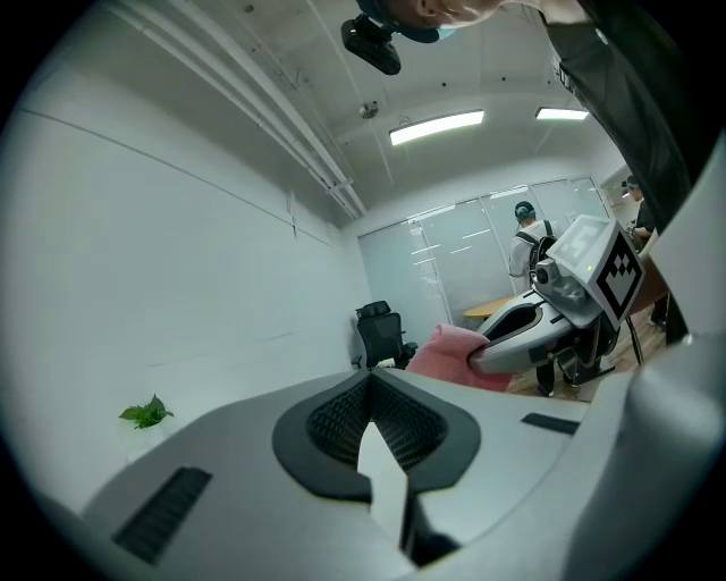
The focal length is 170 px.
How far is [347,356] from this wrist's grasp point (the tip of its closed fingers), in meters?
2.076

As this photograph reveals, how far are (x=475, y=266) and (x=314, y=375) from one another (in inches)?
102.10

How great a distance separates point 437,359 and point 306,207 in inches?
93.23

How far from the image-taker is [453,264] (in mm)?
2450

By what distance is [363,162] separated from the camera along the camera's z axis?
260.6cm

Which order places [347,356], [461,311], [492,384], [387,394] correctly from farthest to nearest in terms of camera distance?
[461,311]
[347,356]
[492,384]
[387,394]

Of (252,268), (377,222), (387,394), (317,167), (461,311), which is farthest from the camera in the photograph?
(377,222)

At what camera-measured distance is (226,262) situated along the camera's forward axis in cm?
87.6

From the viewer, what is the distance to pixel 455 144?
7.878 ft

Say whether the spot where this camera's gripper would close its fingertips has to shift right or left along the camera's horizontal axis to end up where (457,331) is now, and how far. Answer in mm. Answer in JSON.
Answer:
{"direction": "right", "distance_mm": 81}

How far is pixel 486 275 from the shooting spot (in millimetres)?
2311

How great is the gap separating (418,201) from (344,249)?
1489 mm

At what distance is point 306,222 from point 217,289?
1432 millimetres

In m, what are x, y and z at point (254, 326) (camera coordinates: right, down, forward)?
(-0.715, 0.229, 0.971)

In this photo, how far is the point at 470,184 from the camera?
236.1 cm

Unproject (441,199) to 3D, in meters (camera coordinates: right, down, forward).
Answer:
(1.236, -1.504, 2.493)

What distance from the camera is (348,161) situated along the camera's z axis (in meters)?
2.518

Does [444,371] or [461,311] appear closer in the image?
[444,371]

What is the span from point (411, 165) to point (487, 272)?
2265mm

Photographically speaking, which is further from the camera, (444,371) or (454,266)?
(454,266)

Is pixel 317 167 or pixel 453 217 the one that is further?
pixel 453 217

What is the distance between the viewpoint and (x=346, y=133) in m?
1.920

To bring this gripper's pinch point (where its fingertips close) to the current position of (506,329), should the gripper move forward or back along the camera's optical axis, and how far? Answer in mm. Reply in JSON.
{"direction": "forward", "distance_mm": 56}

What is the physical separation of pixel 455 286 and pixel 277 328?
7.867ft

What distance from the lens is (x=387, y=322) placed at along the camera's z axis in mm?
2016

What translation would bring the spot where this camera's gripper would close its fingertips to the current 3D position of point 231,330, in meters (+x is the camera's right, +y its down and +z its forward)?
(-0.772, 0.176, 0.704)

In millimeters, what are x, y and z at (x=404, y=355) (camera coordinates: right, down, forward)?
(439, 762, 1897)
